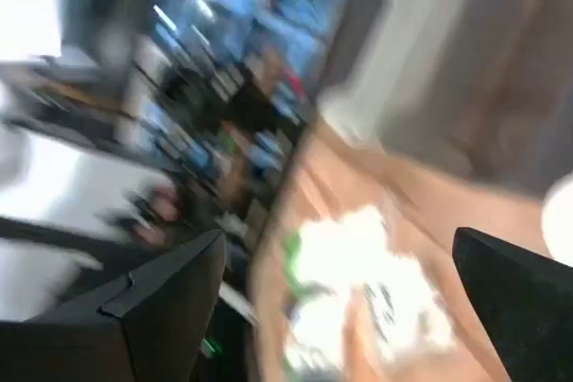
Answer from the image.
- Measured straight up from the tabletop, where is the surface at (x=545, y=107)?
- About 0.0 inches
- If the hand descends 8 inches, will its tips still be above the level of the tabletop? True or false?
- False
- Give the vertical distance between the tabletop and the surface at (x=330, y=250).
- About 0.6 inches
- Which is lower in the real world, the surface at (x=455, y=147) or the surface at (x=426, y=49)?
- The surface at (x=455, y=147)
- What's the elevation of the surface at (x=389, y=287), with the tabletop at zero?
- About 1.1 inches
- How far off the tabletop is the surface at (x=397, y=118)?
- About 2.0 inches
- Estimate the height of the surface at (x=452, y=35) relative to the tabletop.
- About 1.5 inches
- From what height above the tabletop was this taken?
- About 7.9 inches
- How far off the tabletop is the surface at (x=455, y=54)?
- About 1.1 inches
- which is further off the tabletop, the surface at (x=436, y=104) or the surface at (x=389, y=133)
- The surface at (x=389, y=133)
